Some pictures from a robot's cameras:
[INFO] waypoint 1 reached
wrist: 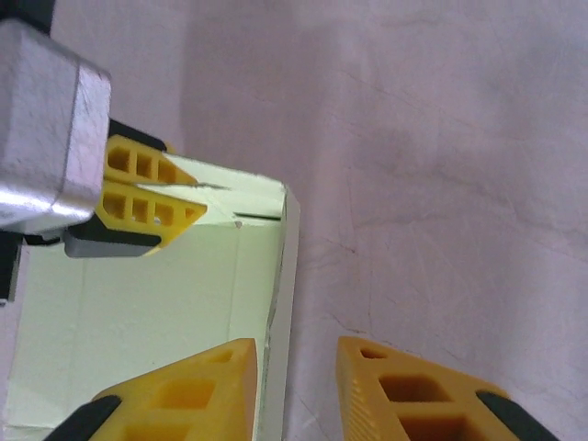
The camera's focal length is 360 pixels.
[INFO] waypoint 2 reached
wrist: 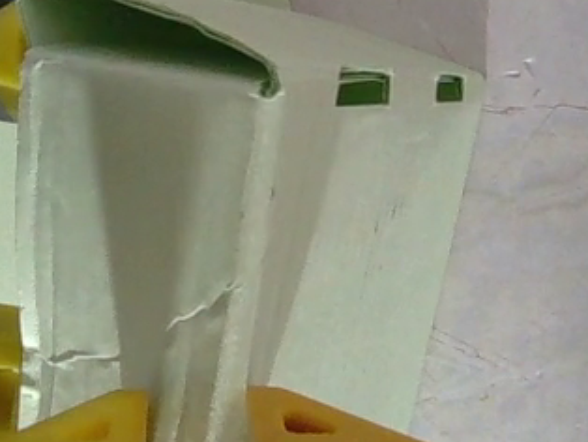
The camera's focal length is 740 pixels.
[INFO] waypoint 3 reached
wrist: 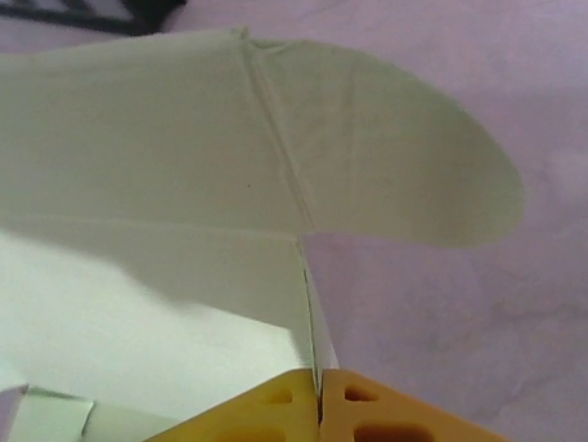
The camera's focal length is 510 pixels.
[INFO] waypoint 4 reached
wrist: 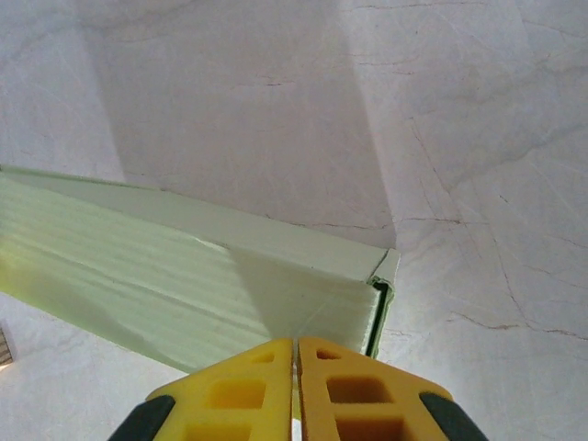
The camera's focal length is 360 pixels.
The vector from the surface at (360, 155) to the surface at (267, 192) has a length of 0.056 metres.
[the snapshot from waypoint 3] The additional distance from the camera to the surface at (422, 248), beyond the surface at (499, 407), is 0.040 metres.
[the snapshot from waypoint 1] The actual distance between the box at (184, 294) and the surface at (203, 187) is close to 0.105 metres.
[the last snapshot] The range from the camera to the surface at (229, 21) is 0.220 metres.
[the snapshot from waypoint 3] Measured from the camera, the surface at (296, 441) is 0.067 metres away.
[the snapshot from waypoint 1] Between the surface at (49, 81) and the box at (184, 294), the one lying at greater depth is the box at (184, 294).
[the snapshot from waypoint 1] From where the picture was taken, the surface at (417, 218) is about 0.249 metres away.
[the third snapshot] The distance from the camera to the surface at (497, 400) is 0.209 metres.
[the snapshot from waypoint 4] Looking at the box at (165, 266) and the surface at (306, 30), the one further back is the surface at (306, 30).
